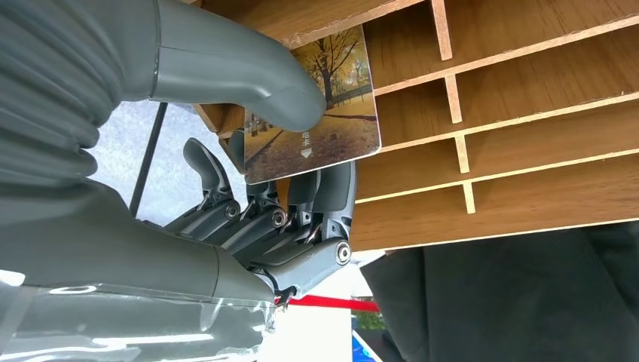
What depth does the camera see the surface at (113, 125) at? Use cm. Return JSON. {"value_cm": 118.3}
